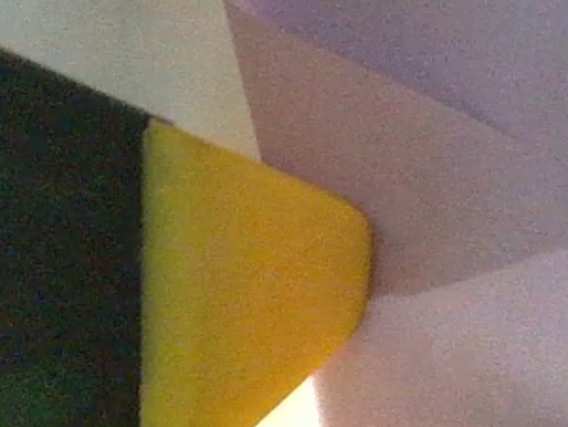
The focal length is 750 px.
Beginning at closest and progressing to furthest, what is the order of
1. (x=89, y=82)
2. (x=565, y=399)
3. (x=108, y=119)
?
(x=108, y=119) → (x=565, y=399) → (x=89, y=82)

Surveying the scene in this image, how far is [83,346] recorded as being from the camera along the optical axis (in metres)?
0.061

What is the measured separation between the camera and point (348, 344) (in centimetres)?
9.7

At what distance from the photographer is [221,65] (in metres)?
0.109

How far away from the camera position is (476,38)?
87 mm

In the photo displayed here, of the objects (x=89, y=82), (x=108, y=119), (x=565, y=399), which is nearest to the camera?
(x=108, y=119)

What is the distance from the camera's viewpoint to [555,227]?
0.082 metres

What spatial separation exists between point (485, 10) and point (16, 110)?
0.053 meters

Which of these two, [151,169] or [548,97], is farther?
[548,97]

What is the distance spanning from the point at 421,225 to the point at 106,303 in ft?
0.142

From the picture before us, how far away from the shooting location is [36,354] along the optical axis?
0.060 meters

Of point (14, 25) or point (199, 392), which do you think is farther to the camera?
point (14, 25)

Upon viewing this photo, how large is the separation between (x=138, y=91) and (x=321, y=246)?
5.2 centimetres

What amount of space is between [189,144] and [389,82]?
0.039 m

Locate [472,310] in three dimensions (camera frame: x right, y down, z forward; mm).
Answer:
(22, 11, 87)

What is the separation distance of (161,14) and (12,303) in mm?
69

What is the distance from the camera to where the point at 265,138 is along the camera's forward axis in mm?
105

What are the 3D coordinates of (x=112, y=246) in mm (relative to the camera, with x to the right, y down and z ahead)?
(-14, 3, 61)

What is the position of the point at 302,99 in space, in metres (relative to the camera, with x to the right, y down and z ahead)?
(0.002, -0.015, 0.101)

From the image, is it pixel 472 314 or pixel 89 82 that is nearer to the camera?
pixel 472 314

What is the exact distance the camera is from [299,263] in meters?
0.078

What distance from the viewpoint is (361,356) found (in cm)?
9.6
